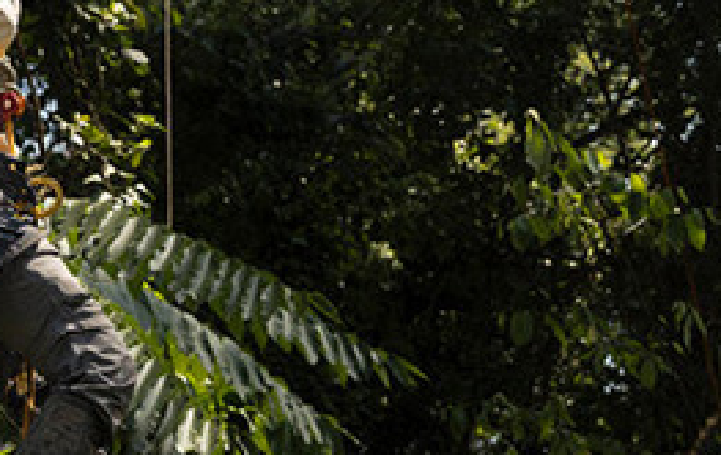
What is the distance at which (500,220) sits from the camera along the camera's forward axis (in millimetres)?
10421

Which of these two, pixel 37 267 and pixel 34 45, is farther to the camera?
pixel 34 45

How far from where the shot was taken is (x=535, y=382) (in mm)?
10301

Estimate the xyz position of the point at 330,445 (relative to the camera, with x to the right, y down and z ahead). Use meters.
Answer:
(-0.10, 0.72, 6.11)

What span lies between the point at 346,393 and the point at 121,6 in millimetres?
2770

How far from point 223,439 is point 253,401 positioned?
447mm

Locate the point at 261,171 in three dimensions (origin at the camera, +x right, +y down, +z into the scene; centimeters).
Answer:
(-55, -31, 1029)

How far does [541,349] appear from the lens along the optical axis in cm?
1034

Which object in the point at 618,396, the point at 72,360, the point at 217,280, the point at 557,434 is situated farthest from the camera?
the point at 618,396

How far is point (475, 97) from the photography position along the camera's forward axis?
1023cm

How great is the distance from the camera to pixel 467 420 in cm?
959

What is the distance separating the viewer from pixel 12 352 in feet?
16.3

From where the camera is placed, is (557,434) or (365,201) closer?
(557,434)

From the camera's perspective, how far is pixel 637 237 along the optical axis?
28.2 feet

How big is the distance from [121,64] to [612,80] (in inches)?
127

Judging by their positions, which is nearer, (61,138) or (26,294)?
(26,294)

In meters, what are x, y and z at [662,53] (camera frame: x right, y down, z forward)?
(1.56, -0.90, 9.79)

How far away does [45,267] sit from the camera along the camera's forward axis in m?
4.74

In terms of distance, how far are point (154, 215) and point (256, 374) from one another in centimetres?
427

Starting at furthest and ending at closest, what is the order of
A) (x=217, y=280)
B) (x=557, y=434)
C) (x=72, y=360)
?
(x=557, y=434)
(x=217, y=280)
(x=72, y=360)

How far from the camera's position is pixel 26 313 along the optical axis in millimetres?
4690

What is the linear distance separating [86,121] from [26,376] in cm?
275

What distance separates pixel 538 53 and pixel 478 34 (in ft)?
1.15
